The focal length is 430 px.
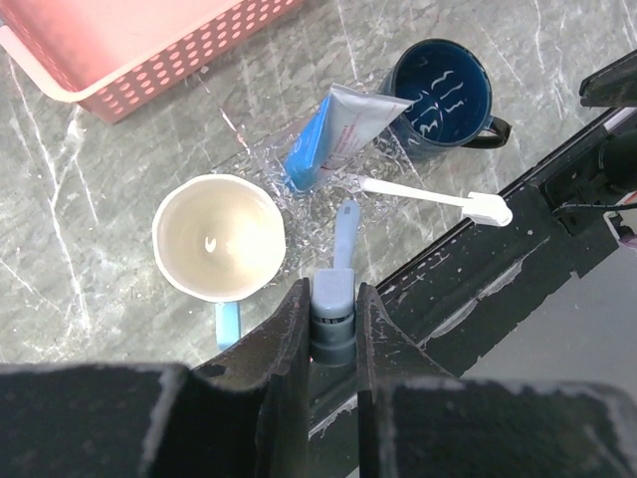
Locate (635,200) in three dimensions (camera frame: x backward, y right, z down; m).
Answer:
(-0.466, 0.369, -0.045)

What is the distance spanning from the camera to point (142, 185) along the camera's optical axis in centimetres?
38.7

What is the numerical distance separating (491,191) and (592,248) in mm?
138

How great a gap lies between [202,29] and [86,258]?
0.687ft

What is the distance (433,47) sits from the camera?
343 millimetres

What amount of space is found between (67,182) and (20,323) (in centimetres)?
12.0

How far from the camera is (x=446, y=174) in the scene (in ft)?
1.417

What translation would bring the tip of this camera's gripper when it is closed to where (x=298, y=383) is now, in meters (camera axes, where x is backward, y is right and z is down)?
(0.083, -0.011, 0.004)

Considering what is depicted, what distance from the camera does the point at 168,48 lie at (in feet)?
1.069

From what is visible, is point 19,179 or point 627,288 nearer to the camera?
point 19,179

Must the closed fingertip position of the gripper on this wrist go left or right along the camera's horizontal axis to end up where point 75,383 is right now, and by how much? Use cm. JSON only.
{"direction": "left", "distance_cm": 2.7}

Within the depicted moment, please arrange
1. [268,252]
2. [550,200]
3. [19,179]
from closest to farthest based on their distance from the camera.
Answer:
[268,252]
[19,179]
[550,200]

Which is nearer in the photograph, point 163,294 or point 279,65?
point 163,294

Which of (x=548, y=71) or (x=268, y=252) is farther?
(x=548, y=71)

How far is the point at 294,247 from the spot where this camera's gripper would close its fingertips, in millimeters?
257

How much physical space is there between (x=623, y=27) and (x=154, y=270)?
1.921 ft

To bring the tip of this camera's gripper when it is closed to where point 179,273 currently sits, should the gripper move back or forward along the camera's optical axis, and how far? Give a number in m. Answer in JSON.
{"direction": "forward", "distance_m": 0.139}

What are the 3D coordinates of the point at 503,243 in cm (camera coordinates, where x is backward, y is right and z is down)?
(-43.6, 19.5, 0.5)

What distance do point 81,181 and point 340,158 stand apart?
0.221 metres

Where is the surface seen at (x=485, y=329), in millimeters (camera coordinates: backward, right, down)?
(-425, 171, 92)

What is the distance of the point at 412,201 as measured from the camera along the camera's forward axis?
1.393 feet

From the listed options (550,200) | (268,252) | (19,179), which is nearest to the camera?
(268,252)

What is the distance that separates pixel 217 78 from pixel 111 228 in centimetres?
16.2

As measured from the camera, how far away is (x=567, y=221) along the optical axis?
444 millimetres

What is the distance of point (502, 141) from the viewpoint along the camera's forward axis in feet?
1.210

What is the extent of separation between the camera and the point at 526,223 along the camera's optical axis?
0.441 meters

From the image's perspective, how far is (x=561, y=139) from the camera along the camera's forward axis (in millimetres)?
457
